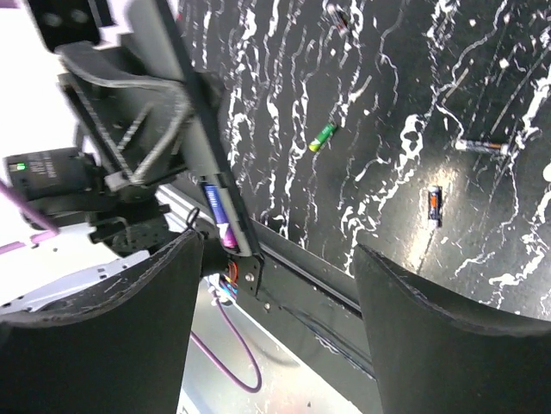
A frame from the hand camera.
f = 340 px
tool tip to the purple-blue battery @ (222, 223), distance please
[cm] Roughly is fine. 7 cm
